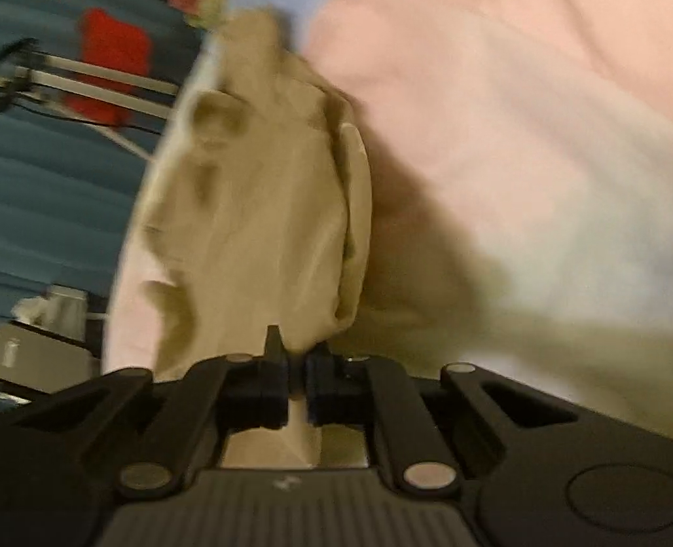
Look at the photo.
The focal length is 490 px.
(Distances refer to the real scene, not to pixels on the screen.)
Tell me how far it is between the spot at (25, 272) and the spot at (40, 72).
112.0 cm
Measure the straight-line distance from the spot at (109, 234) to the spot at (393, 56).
173.6 cm
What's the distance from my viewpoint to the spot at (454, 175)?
21.0 cm
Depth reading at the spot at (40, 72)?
88.8 cm
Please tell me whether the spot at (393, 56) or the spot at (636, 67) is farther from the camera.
The spot at (393, 56)
